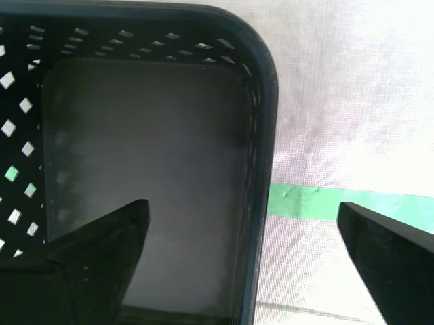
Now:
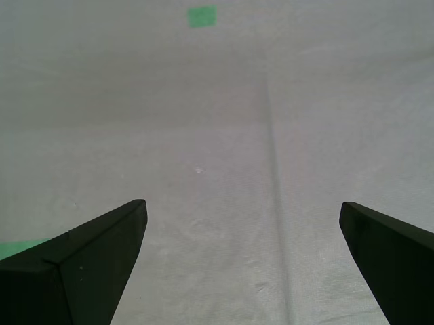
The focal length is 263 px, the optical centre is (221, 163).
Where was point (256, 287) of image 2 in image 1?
out of view
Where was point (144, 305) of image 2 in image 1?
out of view
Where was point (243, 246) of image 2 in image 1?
out of view
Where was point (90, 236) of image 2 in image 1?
on the gripper
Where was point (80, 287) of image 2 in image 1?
on the gripper
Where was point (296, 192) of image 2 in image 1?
out of view
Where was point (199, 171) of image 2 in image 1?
out of view
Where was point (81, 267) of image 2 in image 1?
on the gripper
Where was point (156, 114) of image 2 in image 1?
out of view
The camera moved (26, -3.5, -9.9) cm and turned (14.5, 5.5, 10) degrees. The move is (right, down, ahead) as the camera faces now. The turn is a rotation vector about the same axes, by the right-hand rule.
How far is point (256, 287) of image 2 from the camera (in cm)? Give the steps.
Same point in image 1: out of view, so can't triangulate
Depth by eye ≈ 24.6 cm
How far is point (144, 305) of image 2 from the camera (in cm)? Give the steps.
Same point in image 1: out of view, so can't triangulate
Depth by eye ≈ 24.2 cm
